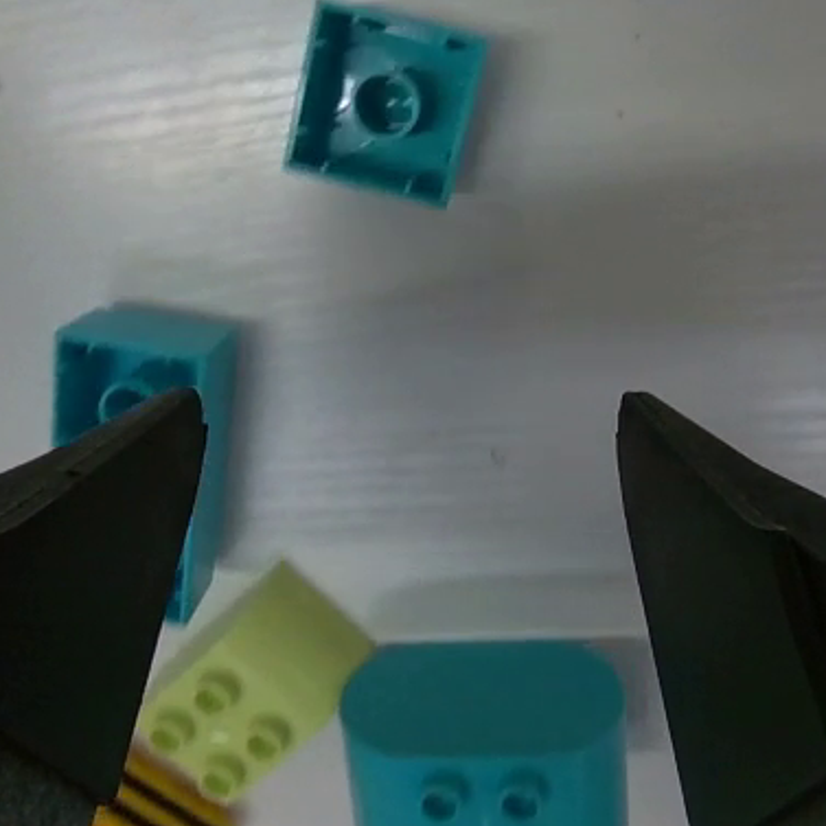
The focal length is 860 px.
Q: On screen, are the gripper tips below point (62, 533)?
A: No.
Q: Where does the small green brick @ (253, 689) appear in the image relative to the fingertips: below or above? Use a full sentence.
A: In the image, the small green brick @ (253, 689) is below the fingertips.
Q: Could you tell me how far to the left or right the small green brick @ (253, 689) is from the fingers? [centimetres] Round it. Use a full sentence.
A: Seen from the wrist camera, the small green brick @ (253, 689) is offset from the fingertips by 4 cm to the left.
